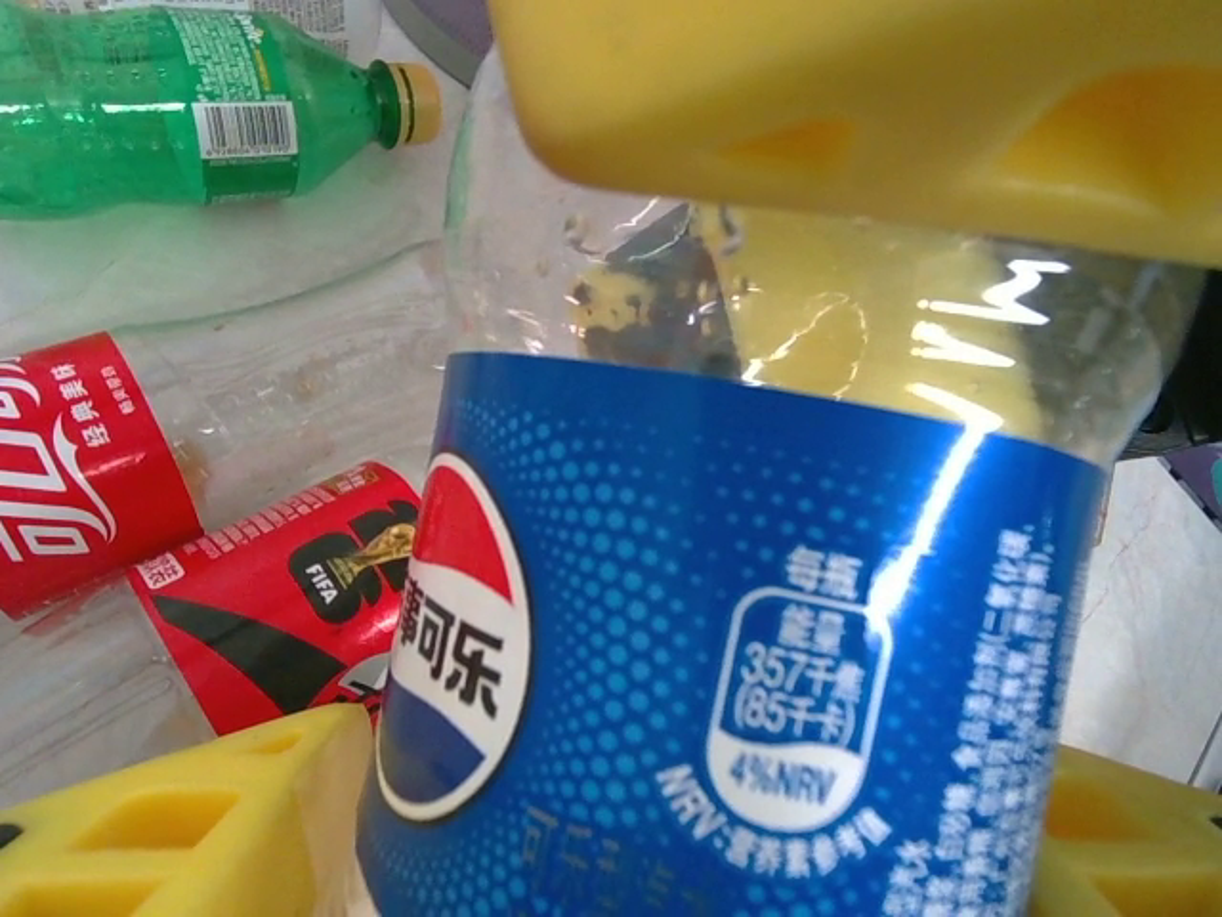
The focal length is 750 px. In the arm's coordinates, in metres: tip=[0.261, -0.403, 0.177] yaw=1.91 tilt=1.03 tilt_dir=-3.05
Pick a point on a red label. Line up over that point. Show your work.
Red label: at (96, 497)
Where the gripper would land: (606, 744)
Gap right in the picture ≈ -0.088 m
Gap up in the picture ≈ 0.065 m
Picture right, in the arm's axes = (cos(yaw), sin(yaw)) = (cos(1.91), sin(1.91)) = (-0.333, 0.943)
Picture up, in the arm's axes = (-sin(yaw), cos(yaw)) = (-0.943, -0.333)
Move = gap right × picture right + gap up × picture up = -0.088 × (-0.333, 0.943) + 0.065 × (-0.943, -0.333) = (-0.032, -0.105) m
Goal = tip + move = (0.261, -0.403) + (-0.032, -0.105) = (0.229, -0.508) m
Distance to move = √((-0.032)² + (-0.105)²) = 0.110 m
Lined up before the move (within 0.02 m)? 0.110 ≥ 0.02, so no
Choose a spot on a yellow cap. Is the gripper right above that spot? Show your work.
Yellow cap: at (417, 86)
Where the gripper would land: (606, 744)
Gap right in the picture ≈ -0.036 m
Gap up in the picture ≈ 0.256 m
Picture right, in the arm's axes = (cos(yaw), sin(yaw)) = (cos(1.91), sin(1.91)) = (-0.333, 0.943)
Picture up, in the arm's axes = (-sin(yaw), cos(yaw)) = (-0.943, -0.333)
Move = gap right × picture right + gap up × picture up = -0.036 × (-0.333, 0.943) + 0.256 × (-0.943, -0.333) = (-0.229, -0.119) m
Goal = tip + move = (0.261, -0.403) + (-0.229, -0.119) = (0.032, -0.522) m
Distance to move = √((-0.229)² + (-0.119)²) = 0.258 m
Lined up (within 0.02 m)? 0.258 ≥ 0.02, so no
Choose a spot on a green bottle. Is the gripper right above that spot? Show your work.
Green bottle: at (159, 106)
Where the gripper would land: (606, 744)
Gap right in the picture ≈ -0.110 m
Gap up in the picture ≈ 0.197 m
Picture right, in the arm's axes = (cos(yaw), sin(yaw)) = (cos(1.91), sin(1.91)) = (-0.333, 0.943)
Picture up, in the arm's axes = (-sin(yaw), cos(yaw)) = (-0.943, -0.333)
Move = gap right × picture right + gap up × picture up = -0.110 × (-0.333, 0.943) + 0.197 × (-0.943, -0.333) = (-0.149, -0.169) m
Goal = tip + move = (0.261, -0.403) + (-0.149, -0.169) = (0.112, -0.572) m
Distance to move = √((-0.149)² + (-0.169)²) = 0.225 m
Lined up (within 0.02 m)? 0.225 ≥ 0.02, so no
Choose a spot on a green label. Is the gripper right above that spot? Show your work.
Green label: at (243, 113)
Where the gripper would land: (606, 744)
Gap right in the picture ≈ -0.087 m
Gap up in the picture ≈ 0.205 m
Picture right, in the arm's axes = (cos(yaw), sin(yaw)) = (cos(1.91), sin(1.91)) = (-0.333, 0.943)
Picture up, in the arm's axes = (-sin(yaw), cos(yaw)) = (-0.943, -0.333)
Move = gap right × picture right + gap up × picture up = -0.087 × (-0.333, 0.943) + 0.205 × (-0.943, -0.333) = (-0.164, -0.150) m
Goal = tip + move = (0.261, -0.403) + (-0.164, -0.150) = (0.097, -0.553) m
Distance to move = √((-0.164)² + (-0.150)²) = 0.222 m
Lined up (within 0.02 m)? 0.222 ≥ 0.02, so no
